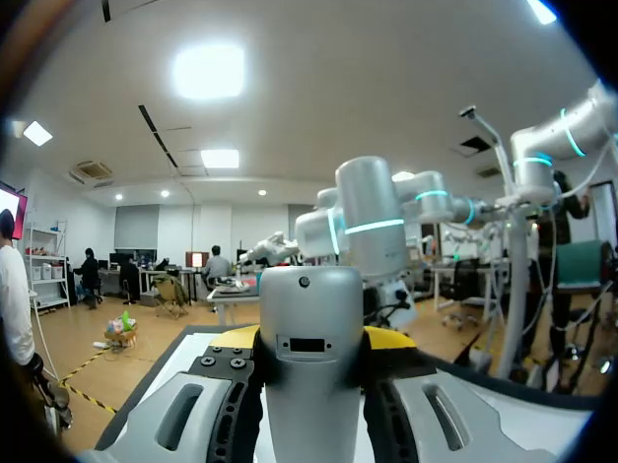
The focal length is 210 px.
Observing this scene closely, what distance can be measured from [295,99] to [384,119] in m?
1.122

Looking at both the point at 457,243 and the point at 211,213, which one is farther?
the point at 211,213

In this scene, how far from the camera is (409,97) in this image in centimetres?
171.4

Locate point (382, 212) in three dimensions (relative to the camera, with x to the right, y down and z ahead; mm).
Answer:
(110, -29, 298)

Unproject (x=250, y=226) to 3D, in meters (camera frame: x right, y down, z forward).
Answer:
(-1.387, -0.134, 4.856)

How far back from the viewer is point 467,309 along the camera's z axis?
2.395 m

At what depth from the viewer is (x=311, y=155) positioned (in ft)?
10.583

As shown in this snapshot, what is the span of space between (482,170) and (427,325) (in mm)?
3411

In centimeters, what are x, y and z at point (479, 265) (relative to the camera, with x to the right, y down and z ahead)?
(227.5, 43.5, 208.1)

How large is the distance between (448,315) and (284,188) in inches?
154.63

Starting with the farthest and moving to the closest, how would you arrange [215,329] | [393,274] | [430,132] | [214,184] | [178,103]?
1. [214,184]
2. [430,132]
3. [178,103]
4. [215,329]
5. [393,274]

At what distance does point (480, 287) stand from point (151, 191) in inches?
253.08

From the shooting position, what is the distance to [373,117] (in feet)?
7.192

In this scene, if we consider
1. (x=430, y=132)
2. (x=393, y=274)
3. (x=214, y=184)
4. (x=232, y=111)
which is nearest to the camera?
(x=393, y=274)

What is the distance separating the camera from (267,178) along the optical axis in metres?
3.984

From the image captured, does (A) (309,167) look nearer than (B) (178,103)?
No

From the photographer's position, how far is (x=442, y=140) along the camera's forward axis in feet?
7.960

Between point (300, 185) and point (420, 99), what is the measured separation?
9.907 ft

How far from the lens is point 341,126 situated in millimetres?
2429

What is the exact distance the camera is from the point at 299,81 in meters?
1.634

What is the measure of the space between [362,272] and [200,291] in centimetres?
495.8

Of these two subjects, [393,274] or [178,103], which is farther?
[178,103]

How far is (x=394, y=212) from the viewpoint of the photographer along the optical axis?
0.998 feet
